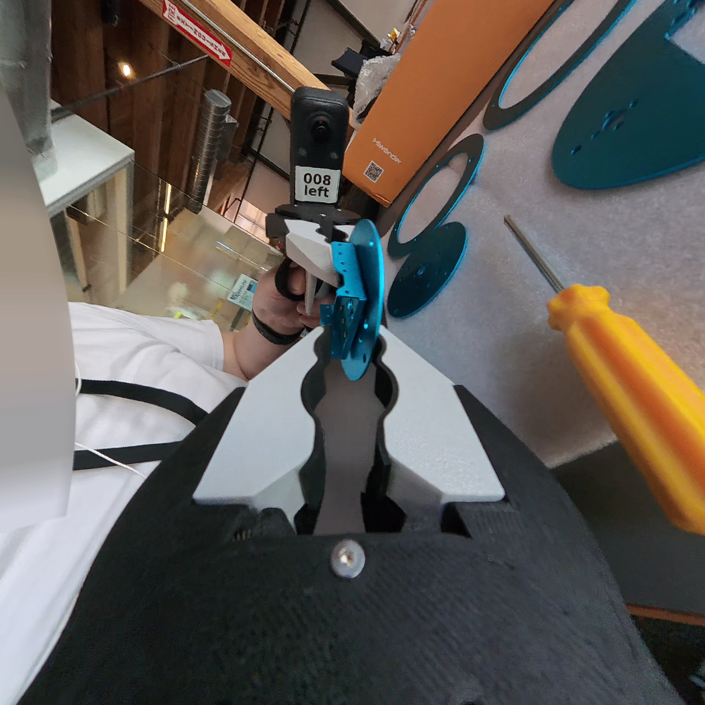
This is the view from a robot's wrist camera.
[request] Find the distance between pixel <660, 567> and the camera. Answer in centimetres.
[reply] 6.6 centimetres
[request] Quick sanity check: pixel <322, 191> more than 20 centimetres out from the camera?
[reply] yes
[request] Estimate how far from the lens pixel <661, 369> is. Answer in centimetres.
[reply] 6.7 centimetres
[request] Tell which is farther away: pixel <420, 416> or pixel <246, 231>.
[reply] pixel <246, 231>
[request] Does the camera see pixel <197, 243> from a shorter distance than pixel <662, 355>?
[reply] no
